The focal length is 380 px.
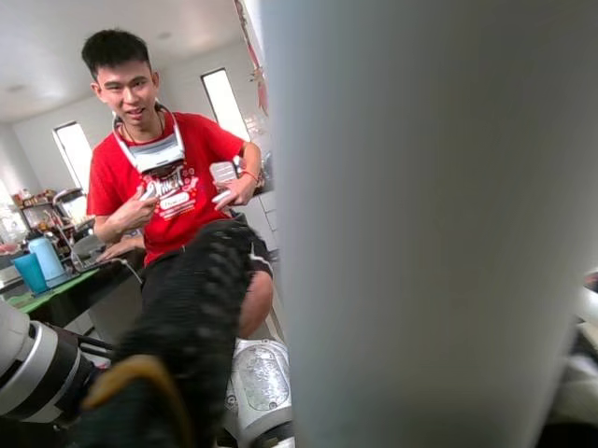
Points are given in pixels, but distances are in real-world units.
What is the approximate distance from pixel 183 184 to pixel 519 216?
1042 mm

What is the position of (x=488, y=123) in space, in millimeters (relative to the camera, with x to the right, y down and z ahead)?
(26, -13, 52)

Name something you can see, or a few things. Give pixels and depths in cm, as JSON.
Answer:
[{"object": "red shirt", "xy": [173, 188], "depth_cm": 103.0}]

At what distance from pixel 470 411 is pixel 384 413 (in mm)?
15

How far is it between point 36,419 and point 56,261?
45.27 inches

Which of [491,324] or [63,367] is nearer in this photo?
[491,324]

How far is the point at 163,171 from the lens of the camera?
102.6cm

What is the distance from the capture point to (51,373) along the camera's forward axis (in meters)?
0.30

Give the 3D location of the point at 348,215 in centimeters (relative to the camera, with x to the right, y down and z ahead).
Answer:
(0.8, -0.1, 6.0)

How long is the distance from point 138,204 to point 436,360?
3.335 feet

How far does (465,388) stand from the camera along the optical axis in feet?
0.22

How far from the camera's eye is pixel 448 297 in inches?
2.37

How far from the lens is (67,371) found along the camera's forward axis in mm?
307

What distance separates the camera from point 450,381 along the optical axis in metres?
0.07

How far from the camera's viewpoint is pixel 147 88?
0.96 m

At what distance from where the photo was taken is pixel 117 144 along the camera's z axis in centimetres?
101.3

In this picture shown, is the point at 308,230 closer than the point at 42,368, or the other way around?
the point at 308,230

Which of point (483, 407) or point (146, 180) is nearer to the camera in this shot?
point (483, 407)
